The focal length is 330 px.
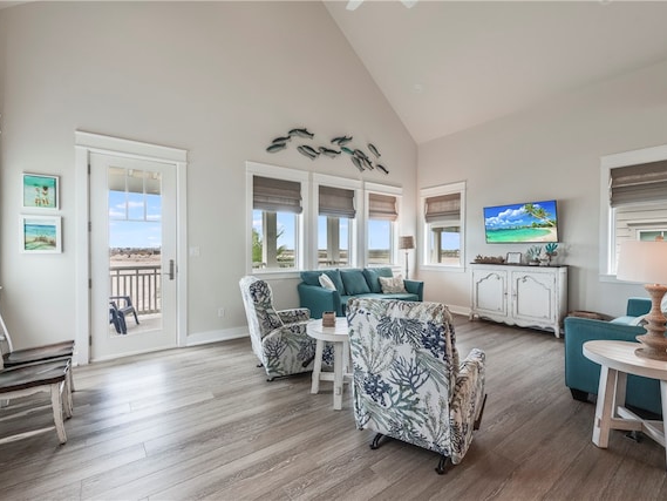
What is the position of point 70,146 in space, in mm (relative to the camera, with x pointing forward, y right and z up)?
(3590, -2780, 1107)

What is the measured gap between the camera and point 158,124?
161 inches

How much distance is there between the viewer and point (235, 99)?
4.65m

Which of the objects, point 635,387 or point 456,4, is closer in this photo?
point 635,387

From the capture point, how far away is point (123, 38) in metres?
3.85

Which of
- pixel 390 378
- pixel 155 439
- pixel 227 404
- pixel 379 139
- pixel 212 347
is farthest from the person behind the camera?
pixel 379 139

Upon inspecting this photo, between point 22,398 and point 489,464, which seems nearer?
point 489,464

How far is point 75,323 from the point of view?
3.62 metres

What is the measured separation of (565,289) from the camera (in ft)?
15.4

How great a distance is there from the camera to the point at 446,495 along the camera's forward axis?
1671 millimetres

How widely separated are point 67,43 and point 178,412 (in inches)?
153

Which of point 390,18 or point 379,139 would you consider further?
point 379,139

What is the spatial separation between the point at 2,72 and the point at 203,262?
263cm

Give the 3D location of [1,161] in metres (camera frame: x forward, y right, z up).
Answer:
(3.26, -3.17, 0.85)

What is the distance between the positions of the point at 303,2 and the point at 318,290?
4.56 metres

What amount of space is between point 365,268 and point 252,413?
3.83 m

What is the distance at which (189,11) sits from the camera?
4256mm

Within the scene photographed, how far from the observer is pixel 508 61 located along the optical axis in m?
4.78

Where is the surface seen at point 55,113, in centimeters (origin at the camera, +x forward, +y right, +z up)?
(351, -287, 142)

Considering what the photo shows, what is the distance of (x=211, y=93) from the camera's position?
14.6 ft

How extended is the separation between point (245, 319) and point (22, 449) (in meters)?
2.74

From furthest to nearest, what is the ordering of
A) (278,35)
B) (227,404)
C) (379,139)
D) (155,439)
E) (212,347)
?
1. (379,139)
2. (278,35)
3. (212,347)
4. (227,404)
5. (155,439)

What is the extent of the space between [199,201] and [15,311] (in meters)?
2.13
